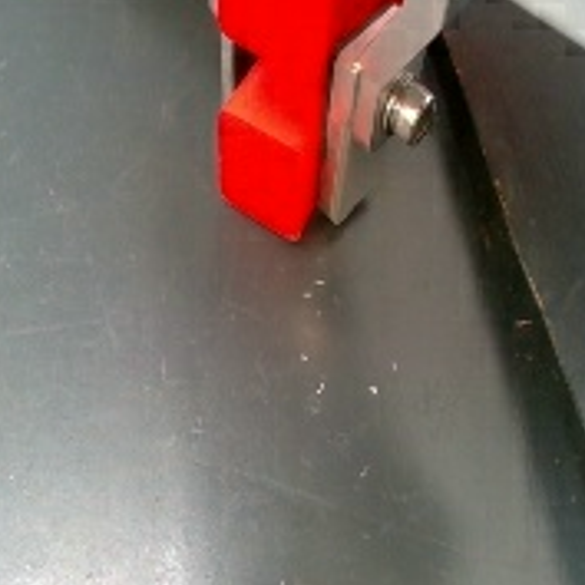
Please report the distance between the lens and the dark grey floor at (84, 385).
11.6 centimetres
quick q: the spot at pixel (127, 576) under 4 centimetres from the cam?
no
What is the depth value of the spot at pixel (127, 467)?
10.9 centimetres
What's the distance to the spot at pixel (342, 414) from the camera position?
12.1 centimetres
Looking at this photo, what's the depth of the spot at pixel (54, 477)?
10.6 centimetres
